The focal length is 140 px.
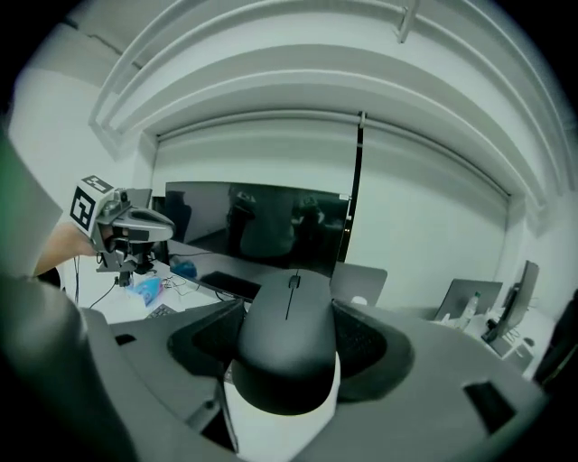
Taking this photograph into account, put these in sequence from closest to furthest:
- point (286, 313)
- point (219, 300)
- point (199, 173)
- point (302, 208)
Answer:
point (286, 313), point (302, 208), point (219, 300), point (199, 173)

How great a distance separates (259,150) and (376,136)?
67.8 centimetres

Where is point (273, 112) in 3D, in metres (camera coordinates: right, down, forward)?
(-0.094, -0.703, 0.641)

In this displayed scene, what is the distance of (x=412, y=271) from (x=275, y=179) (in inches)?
39.02

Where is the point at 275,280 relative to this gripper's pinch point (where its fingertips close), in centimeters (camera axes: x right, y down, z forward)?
(-0.5, -1.5, 0.0)

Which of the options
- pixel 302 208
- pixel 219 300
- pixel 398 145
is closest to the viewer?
pixel 302 208

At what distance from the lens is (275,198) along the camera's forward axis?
1.078 feet

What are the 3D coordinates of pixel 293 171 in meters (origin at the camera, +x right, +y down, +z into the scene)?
(0.021, -0.335, 0.713)

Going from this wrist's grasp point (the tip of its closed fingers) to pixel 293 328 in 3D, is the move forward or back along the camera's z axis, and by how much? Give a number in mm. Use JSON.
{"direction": "back", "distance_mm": 40}

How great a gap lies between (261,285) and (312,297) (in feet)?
1.081

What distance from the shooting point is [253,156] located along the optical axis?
0.741 m

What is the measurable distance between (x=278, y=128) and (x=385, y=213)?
77.6cm

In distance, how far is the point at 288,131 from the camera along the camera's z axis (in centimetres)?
68.3

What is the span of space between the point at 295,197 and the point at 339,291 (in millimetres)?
377

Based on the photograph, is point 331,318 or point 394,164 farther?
point 394,164

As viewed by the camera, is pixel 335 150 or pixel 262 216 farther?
pixel 335 150

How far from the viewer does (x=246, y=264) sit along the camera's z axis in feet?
1.240

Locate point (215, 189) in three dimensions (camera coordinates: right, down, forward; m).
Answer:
(-0.211, -0.123, 0.354)

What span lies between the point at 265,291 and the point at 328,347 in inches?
2.26

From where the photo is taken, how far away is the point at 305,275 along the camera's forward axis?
10.8 cm

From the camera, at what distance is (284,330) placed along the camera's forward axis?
0.065 metres

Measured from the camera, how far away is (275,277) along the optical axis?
4.30 inches

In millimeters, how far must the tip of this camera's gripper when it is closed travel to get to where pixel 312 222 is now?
239

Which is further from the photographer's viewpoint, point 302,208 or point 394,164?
point 394,164

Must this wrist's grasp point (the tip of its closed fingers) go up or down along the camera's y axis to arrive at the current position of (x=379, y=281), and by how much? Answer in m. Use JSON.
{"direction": "down", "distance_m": 0.131}

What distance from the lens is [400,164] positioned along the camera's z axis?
0.592 meters

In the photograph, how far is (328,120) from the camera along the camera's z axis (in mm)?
631
